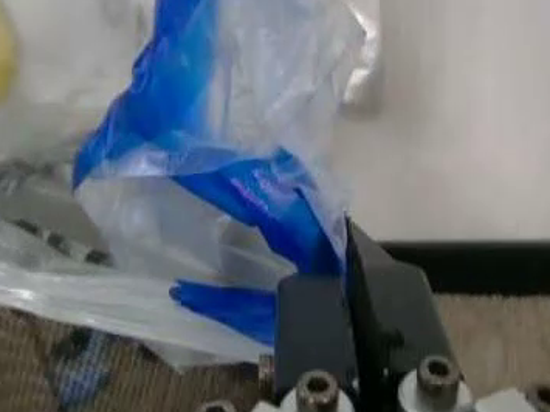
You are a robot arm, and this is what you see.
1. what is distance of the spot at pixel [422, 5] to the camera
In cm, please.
48.7
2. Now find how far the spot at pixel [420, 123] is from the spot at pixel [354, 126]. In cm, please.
7.0
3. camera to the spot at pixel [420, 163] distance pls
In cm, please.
52.5
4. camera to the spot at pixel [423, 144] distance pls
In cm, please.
51.8
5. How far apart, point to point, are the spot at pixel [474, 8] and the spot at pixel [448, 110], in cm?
7.4
